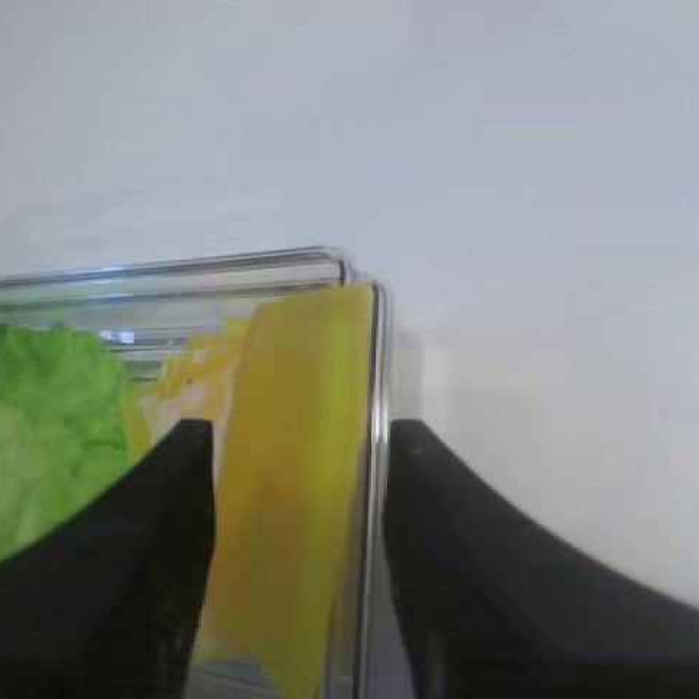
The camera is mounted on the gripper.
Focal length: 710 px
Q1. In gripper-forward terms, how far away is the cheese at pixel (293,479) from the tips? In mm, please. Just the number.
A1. 42

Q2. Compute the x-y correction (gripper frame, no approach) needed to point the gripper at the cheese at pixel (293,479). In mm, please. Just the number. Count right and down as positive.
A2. (-1, 29)

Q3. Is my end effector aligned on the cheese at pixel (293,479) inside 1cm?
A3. no

